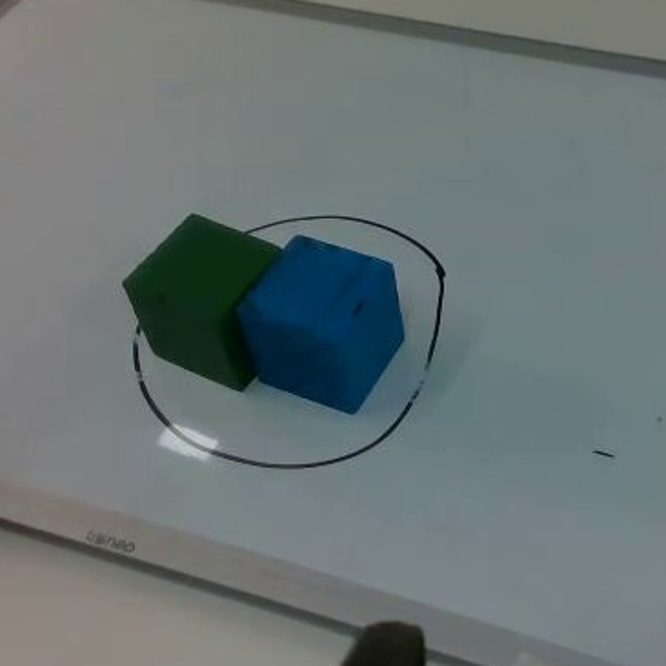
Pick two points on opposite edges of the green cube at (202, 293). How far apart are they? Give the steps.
Real span ≈ 6.6 cm
Opposite edges: (176, 363), (228, 228)
Apparent span = √((228 − 176)² + (363 − 228)²) = 145 px
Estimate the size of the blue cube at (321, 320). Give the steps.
Real span ≈ 7.4 cm
Opposite edges: (247, 293), (398, 348)
Apparent span = √((398 − 247)² + (348 − 293)²) = 161 px
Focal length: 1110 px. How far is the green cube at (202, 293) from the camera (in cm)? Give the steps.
Depth = focal length × real span ÷ apparent span = 1110 × 6.6 ÷ 145 = 50.5 cm
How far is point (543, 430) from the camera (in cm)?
48.3
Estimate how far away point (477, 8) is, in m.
0.708
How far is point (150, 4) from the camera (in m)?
0.720
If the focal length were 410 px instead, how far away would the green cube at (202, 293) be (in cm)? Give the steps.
Depth = focal length × real span ÷ apparent span = 410 × 6.6 ÷ 145 = 18.7 cm
